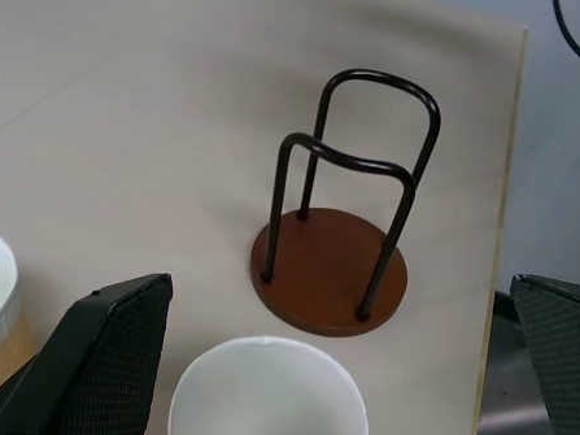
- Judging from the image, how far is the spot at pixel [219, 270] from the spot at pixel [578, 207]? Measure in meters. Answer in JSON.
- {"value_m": 0.796}
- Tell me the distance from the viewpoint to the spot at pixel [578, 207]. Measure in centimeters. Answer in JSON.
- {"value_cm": 90.4}
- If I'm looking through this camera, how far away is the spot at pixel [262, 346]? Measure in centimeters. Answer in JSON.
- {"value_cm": 20.3}
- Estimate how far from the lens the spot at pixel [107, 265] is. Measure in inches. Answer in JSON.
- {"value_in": 13.0}
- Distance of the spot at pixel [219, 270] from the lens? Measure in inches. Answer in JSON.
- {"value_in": 13.2}
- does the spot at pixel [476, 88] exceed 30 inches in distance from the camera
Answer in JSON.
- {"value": false}
